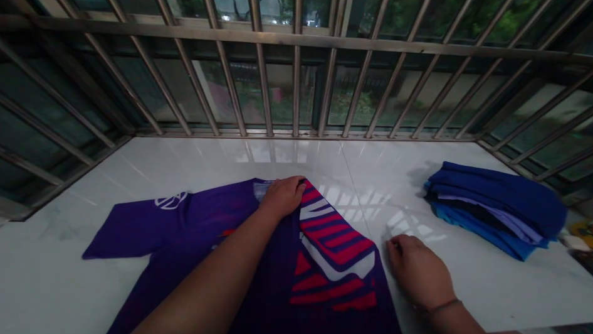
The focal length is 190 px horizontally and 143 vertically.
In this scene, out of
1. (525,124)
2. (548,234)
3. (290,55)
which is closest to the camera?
(548,234)

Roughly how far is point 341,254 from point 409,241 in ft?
0.487

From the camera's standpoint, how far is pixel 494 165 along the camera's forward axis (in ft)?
2.287

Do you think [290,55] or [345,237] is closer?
[345,237]

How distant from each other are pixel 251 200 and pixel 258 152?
395mm

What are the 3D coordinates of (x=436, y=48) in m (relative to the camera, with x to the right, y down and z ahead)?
(0.380, -0.423, 0.452)

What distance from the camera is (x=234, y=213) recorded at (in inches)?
20.47

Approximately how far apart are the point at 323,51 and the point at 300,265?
699 mm

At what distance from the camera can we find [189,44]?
19.23 inches

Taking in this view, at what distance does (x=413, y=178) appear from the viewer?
615 mm

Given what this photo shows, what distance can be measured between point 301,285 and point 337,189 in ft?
2.552

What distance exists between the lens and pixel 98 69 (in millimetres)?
603

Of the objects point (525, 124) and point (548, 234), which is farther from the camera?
point (525, 124)

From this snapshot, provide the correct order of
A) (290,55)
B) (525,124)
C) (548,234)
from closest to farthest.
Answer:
(548,234) < (290,55) < (525,124)

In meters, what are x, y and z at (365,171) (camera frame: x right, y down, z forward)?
(0.352, 0.030, 0.965)

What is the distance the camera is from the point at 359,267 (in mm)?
413

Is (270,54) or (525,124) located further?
(525,124)

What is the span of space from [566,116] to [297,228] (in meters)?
0.933

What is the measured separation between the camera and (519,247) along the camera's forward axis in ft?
1.374

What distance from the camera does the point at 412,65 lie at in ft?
1.753

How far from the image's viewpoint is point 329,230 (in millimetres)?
481

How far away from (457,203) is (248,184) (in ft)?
1.847

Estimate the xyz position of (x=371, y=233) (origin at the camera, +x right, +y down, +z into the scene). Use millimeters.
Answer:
(186, 210, 482)
